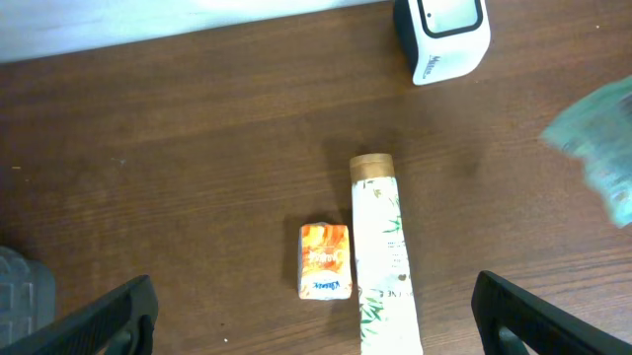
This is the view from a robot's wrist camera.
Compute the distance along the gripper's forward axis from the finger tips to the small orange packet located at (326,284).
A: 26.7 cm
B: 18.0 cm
B
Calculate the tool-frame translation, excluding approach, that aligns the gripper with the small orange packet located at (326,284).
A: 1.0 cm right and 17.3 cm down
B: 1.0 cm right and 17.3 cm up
A
